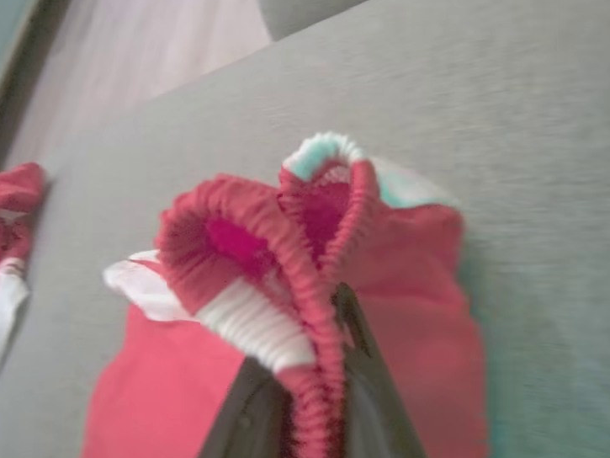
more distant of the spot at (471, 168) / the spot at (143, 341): The spot at (143, 341).
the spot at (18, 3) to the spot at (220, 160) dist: 2.321 metres.
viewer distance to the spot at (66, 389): 0.303 metres.
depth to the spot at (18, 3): 1.970 metres.
